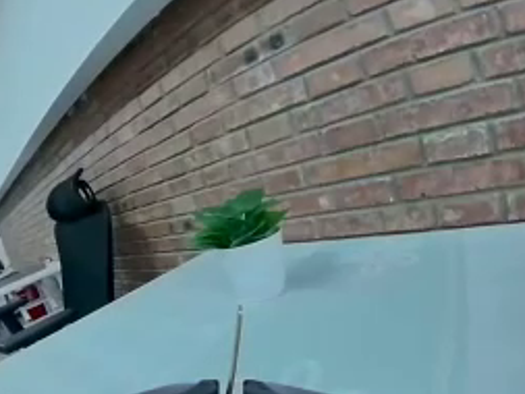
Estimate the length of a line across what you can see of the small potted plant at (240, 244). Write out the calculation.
Actual span ≈ 16.6 cm
Opposite edges: (240, 193), (240, 299)
Span in pixels = 299 - 193 = 106 px
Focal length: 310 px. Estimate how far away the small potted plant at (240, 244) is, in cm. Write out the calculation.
Depth = focal length * actual span / span in pixels = 310 * 16.6 / 106 = 48.5 cm
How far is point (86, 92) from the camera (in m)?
1.12
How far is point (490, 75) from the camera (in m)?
0.39
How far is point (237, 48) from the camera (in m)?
0.66
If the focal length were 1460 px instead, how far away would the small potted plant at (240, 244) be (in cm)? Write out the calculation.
Depth = focal length * actual span / span in pixels = 1460 * 16.6 / 106 = 228.6 cm
